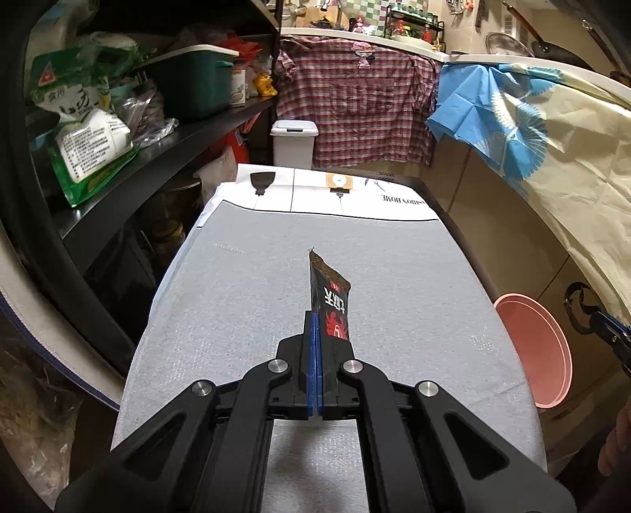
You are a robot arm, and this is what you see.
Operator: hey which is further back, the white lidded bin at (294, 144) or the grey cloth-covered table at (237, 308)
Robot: Looks like the white lidded bin.
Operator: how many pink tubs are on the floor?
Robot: just one
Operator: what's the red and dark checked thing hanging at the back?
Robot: a piece of plaid cloth
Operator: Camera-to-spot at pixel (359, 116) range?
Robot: Estimated at 101.5 centimetres.
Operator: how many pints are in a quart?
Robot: two pints
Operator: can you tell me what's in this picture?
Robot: a black gripper is at a small dark packet over a grey-covered table in a cluttered kitchen, with shelves on the left and cloths hanging from the counter behind.
